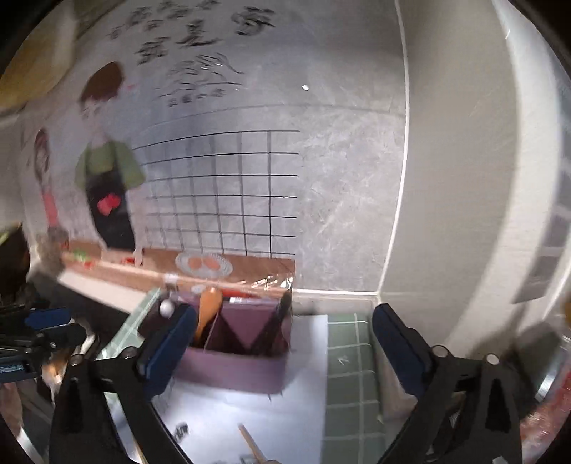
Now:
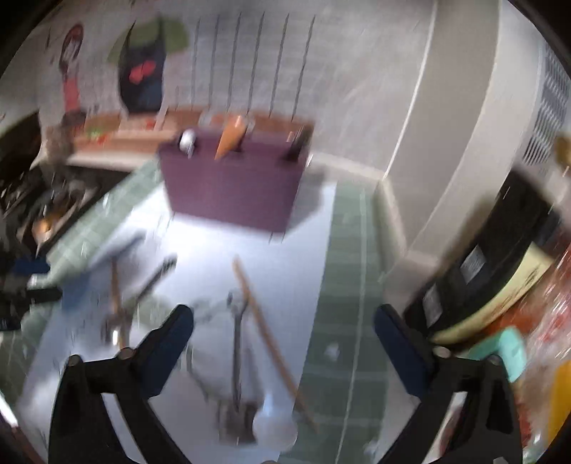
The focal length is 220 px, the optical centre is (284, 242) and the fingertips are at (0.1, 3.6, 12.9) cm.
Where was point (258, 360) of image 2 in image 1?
out of view
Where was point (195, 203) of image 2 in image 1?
[190, 372]
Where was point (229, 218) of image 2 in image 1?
[226, 385]
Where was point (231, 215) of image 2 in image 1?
[227, 383]
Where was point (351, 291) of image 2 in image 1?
[351, 435]
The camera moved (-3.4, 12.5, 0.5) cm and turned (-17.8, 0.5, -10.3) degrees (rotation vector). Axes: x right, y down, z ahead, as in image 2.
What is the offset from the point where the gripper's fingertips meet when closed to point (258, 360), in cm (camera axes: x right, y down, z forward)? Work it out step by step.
In image 1: out of view, so can't triangulate
Depth ~ 18.2 cm
Right of the camera ~ -2.4 cm
Down from the camera ~ 10.9 cm
From the fingertips = (right, down, depth) - fingertips = (-2.4, 10.9, 18.2) - (0.1, 3.6, 12.9) = (-2.5, 7.3, 5.3) cm
Between the fingers? no
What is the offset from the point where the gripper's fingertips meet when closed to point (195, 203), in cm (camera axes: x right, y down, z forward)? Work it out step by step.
In image 1: (190, 372)
Lens distortion: too large to triangulate
Depth ~ 27.1 cm
Right of the camera ~ -11.8 cm
Down from the camera ~ -5.1 cm
From the fingertips = (right, down, depth) - fingertips = (-11.8, -5.1, 27.1) - (0.1, 3.6, 12.9) = (-11.9, -8.7, 14.2) cm
Between the fingers? no
